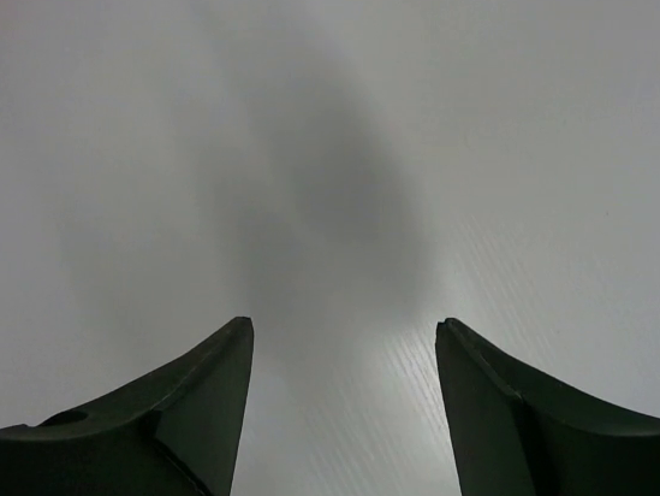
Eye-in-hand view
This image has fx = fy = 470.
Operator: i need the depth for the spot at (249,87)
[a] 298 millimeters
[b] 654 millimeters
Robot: [a] 298 millimeters
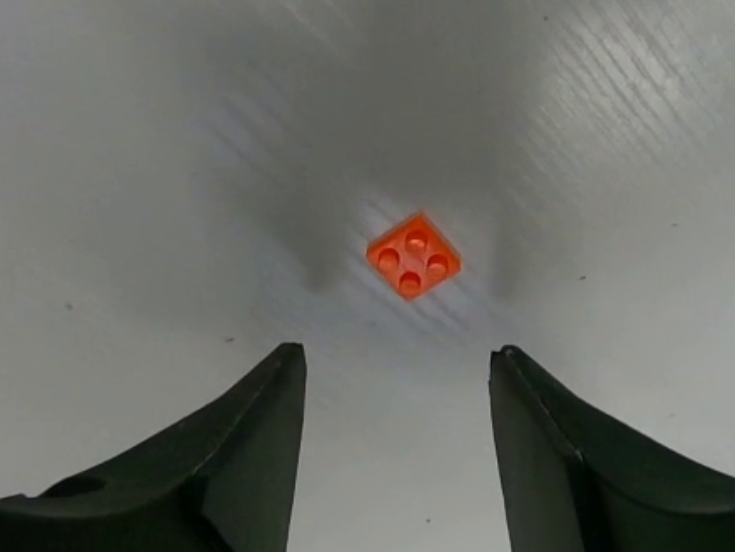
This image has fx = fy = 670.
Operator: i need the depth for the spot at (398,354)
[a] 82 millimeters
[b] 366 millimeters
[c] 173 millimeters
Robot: [c] 173 millimeters
